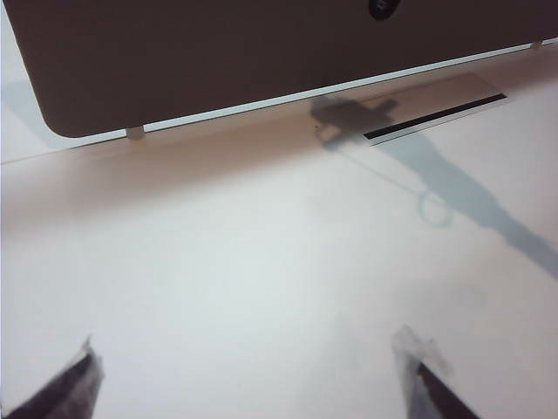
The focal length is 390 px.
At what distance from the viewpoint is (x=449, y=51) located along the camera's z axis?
0.800 meters

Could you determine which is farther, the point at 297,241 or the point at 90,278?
the point at 297,241

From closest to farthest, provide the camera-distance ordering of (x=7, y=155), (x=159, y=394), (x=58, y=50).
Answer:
(x=159, y=394) → (x=58, y=50) → (x=7, y=155)

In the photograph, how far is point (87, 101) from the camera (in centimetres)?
47.3

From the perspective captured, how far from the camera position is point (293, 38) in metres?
0.571

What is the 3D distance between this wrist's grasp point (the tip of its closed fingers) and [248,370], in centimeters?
27.8

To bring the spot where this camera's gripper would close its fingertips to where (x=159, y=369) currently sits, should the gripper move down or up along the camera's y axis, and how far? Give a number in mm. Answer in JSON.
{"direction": "down", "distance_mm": 99}

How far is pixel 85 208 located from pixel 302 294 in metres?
0.265

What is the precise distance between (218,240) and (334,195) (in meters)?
0.170

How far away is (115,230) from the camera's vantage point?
0.437m

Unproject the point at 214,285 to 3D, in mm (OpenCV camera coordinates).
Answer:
(-74, 77, 406)

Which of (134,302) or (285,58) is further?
(285,58)

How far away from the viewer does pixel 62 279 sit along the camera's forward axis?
0.387 meters

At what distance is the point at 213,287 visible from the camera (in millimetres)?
404

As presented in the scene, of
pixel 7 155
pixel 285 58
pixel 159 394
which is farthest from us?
pixel 285 58

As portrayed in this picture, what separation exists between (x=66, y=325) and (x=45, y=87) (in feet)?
0.852

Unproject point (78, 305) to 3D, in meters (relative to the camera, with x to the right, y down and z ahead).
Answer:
(-0.193, 0.089, 0.371)

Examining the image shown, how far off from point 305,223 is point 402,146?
24.5cm

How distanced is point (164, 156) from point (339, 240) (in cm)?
25.9

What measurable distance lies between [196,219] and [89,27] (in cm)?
23.3

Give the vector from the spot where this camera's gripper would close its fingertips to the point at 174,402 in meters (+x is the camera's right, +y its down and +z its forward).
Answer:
(-0.082, 0.119, 0.230)

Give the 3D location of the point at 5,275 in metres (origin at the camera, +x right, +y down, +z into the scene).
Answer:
(-0.270, 0.062, 0.382)

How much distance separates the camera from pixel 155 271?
0.407 m

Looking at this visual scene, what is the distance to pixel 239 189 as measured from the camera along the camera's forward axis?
1.668 feet

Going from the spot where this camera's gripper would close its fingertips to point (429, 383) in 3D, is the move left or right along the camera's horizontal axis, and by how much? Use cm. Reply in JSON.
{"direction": "right", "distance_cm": 4.0}

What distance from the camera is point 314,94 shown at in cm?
70.0

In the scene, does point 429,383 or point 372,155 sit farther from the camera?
point 372,155
